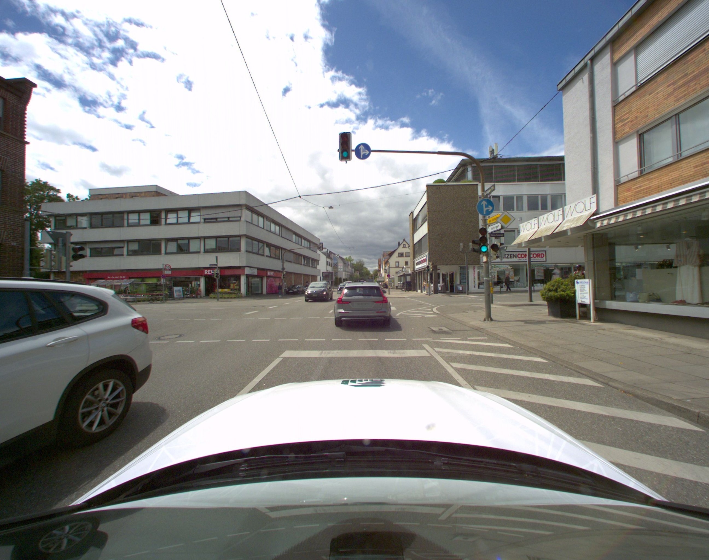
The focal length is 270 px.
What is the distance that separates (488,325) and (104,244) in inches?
1755

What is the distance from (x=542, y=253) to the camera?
26.0m

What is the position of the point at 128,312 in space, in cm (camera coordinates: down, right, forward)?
(39, -272, 311)

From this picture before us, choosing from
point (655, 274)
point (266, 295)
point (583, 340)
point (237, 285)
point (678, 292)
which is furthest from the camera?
point (266, 295)

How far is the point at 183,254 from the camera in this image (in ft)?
106

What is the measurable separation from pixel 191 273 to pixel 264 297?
980 cm

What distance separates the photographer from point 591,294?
26.4 ft

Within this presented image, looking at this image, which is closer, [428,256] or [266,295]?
[428,256]

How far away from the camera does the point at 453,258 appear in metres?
26.1

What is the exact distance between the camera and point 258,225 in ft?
116

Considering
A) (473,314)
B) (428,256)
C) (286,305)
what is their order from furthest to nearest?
1. (428,256)
2. (286,305)
3. (473,314)

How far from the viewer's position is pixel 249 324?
383 inches

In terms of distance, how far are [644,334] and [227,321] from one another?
12.7 m

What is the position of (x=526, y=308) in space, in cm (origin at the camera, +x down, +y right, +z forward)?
(123, 689, 1095)

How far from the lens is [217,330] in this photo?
8.61 m

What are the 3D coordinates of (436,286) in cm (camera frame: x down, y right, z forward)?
(78, 775, 2676)

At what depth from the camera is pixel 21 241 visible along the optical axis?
36.7ft

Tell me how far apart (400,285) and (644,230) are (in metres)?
43.2

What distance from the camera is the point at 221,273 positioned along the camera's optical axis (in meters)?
31.3

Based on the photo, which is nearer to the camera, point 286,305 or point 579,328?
point 579,328

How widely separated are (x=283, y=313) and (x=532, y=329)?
33.6 feet

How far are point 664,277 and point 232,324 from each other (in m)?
12.9

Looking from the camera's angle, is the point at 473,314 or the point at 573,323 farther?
the point at 473,314
